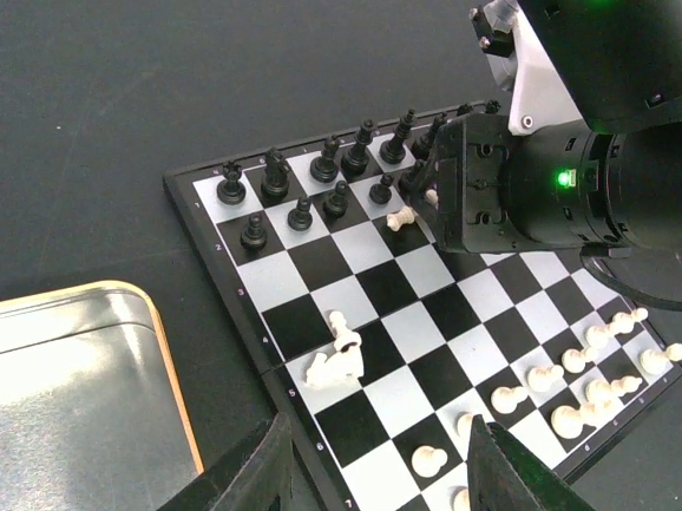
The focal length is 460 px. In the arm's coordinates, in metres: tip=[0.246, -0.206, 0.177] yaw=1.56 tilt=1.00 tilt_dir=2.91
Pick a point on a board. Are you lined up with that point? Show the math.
Board: pixel (454, 327)
Going straight down, the gripper lands at: (276, 504)
Error right in the picture ~ 0.098 m
Error up in the picture ~ 0.105 m
Picture right, in the arm's axes = (cos(yaw), sin(yaw)) = (cos(1.56), sin(1.56)) = (0.011, 1.000)
Picture up, in the arm's axes = (-sin(yaw), cos(yaw)) = (-1.000, 0.011)
Move = error right * picture right + error up * picture up = 0.098 * (0.011, 1.000) + 0.105 * (-1.000, 0.011) = (-0.104, 0.099) m
New position = tip + move = (0.246, -0.206) + (-0.104, 0.099) = (0.142, -0.107) m
Distance to move = sqrt((-0.104)**2 + 0.099**2) = 0.144 m
Lined up (within 0.02 m)? 0.144 >= 0.02, so no
